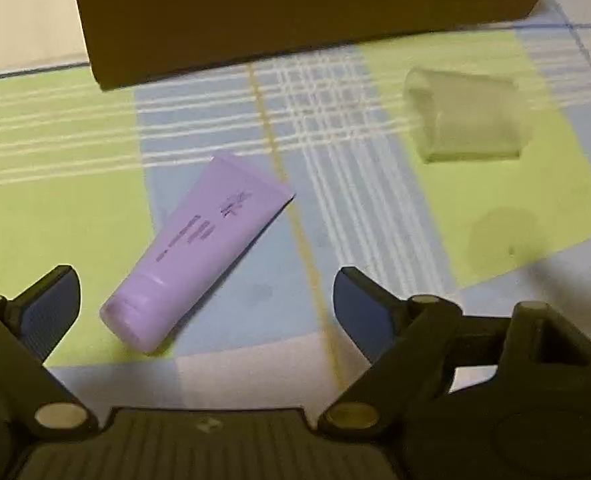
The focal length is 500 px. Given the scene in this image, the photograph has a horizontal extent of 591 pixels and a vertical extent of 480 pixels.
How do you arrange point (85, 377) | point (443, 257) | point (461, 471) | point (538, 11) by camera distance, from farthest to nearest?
point (538, 11) → point (443, 257) → point (85, 377) → point (461, 471)

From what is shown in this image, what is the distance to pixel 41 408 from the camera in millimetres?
62

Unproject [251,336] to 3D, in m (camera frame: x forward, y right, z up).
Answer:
(0.228, -0.019, -0.045)

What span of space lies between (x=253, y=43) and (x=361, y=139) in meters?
0.082

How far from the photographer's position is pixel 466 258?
0.868 ft

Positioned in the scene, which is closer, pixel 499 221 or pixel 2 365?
pixel 2 365

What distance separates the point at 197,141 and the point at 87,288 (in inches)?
3.80

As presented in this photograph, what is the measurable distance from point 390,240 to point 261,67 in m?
0.126

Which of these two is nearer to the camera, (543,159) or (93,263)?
(93,263)

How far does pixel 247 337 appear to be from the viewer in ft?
0.744

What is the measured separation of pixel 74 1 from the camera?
0.275 meters

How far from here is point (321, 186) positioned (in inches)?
10.35

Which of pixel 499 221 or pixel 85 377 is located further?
pixel 499 221

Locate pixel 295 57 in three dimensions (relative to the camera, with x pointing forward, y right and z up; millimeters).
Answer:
(291, 2, 110)

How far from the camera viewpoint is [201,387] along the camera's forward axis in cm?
21.5

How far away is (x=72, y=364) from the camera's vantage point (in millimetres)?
205

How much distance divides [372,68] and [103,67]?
16.5 centimetres

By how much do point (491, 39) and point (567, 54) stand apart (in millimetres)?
83

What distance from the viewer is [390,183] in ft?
0.894

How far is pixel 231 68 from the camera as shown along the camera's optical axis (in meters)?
0.279

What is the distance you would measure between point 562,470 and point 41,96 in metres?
0.285

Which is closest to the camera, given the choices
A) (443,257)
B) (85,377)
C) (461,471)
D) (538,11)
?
(461,471)

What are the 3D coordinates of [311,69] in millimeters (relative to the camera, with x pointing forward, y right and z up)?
(291, 11, 103)
